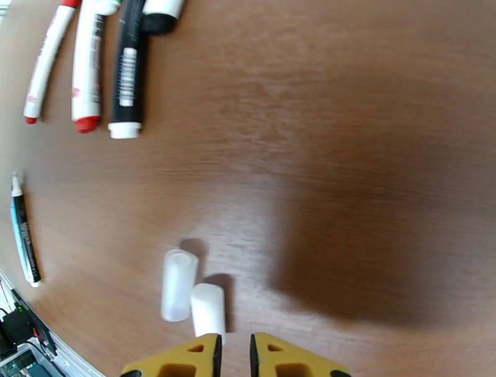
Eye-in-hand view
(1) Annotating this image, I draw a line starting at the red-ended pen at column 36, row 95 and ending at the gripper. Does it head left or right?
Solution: right
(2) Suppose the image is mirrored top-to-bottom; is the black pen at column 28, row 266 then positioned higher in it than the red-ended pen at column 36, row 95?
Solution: yes
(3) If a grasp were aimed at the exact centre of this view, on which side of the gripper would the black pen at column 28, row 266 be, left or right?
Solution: left
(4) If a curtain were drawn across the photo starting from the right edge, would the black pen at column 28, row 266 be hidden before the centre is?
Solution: no
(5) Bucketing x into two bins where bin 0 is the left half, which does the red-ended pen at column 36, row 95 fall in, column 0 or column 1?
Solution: column 0
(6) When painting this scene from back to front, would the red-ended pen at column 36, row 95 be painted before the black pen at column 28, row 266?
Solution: no
